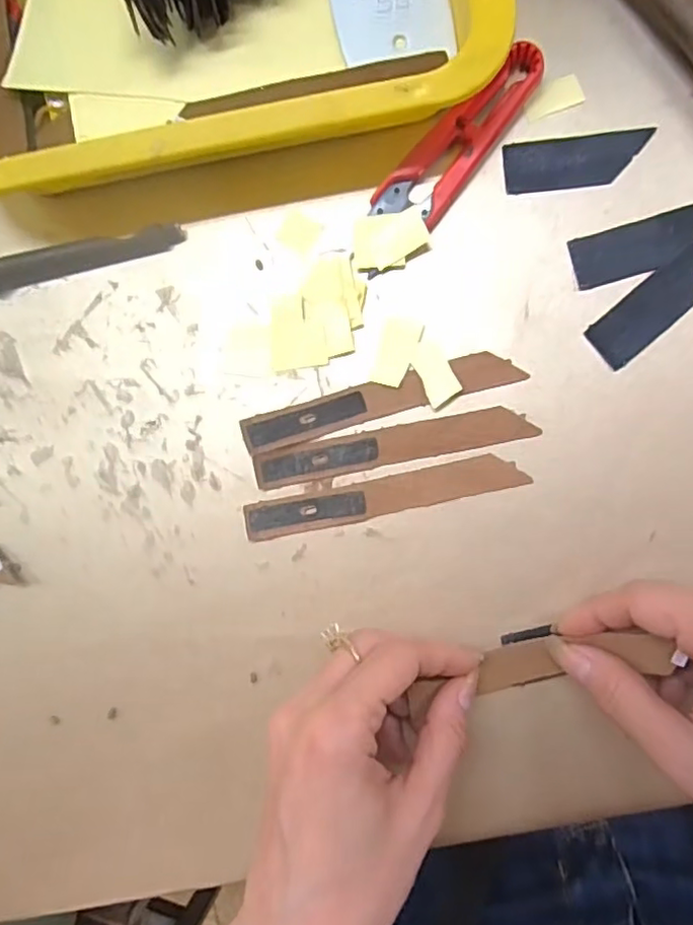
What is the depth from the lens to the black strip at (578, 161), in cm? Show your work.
Opposite edges: (501, 151), (654, 132)
Real span across the view ≈ 7.0 cm
Span in the image = √((654 - 501)² + (151 - 132)²) = 154 px
Focal length ≈ 620 px
Depth = focal length × real span / span in the image = 620 × 7.0 / 154 = 28.2 cm
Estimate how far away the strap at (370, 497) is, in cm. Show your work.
Opposite edges: (244, 528), (521, 470)
Real span across the view ≈ 12.8 cm
Span in the image = √((521 - 244)² + (528 - 470)²) = 283 px
Depth = focal length × real span / span in the image = 620 × 12.8 / 283 = 28.0 cm
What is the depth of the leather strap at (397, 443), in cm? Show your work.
Opposite edges: (255, 474), (526, 419)
Real span across the view ≈ 12.5 cm
Span in the image = √((526 - 255)² + (474 - 419)²) = 277 px
Depth = focal length × real span / span in the image = 620 × 12.5 / 277 = 28.0 cm
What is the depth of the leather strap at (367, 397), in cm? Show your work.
Opposite edges: (242, 438), (512, 362)
Real span across the view ≈ 12.5 cm
Span in the image = √((512 - 242)² + (438 - 362)²) = 280 px
Depth = focal length × real span / span in the image = 620 × 12.5 / 280 = 27.7 cm
